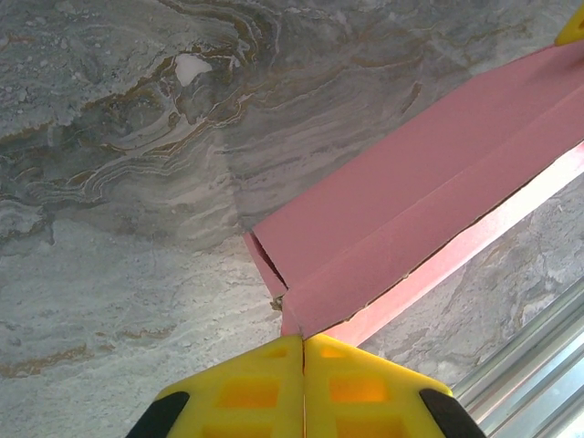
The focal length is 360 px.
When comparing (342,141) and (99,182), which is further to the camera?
(342,141)

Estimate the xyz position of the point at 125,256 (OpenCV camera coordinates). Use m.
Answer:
(-0.106, 0.023, 0.221)

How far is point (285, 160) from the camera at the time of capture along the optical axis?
0.773 feet

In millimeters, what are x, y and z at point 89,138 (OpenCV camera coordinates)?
(-124, -49, 214)

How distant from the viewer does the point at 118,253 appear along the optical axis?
221 mm

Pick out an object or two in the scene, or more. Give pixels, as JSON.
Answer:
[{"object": "slit", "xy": [270, 265]}]

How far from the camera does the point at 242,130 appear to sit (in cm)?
23.0

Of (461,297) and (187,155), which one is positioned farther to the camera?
(461,297)

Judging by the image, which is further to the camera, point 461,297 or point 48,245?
point 461,297

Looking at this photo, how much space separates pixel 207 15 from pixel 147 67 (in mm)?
50

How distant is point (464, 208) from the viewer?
4.51 inches

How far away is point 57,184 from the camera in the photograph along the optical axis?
0.21 meters

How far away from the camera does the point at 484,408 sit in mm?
279

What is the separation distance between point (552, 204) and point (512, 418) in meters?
0.17

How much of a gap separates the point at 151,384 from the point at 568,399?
327 mm

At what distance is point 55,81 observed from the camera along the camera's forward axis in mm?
208

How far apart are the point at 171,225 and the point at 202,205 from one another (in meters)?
0.02

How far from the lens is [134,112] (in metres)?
0.22
